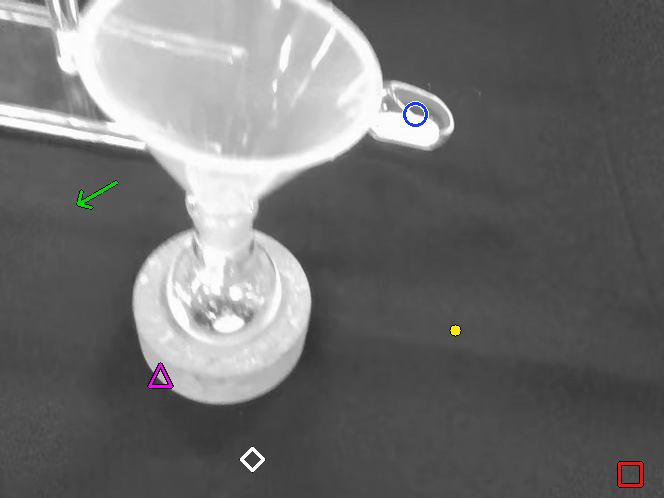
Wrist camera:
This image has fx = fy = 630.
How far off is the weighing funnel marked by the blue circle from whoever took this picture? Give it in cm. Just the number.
42.1
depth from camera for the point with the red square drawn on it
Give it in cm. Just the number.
29.7
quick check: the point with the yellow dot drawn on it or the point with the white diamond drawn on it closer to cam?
point with the white diamond drawn on it
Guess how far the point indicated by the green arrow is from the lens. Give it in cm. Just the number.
34.8
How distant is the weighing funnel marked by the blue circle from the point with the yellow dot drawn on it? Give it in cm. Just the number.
16.1
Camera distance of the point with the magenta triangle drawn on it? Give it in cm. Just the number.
28.8
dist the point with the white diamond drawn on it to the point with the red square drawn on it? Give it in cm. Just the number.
17.4
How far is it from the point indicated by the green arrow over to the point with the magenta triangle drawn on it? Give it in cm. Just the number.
11.8
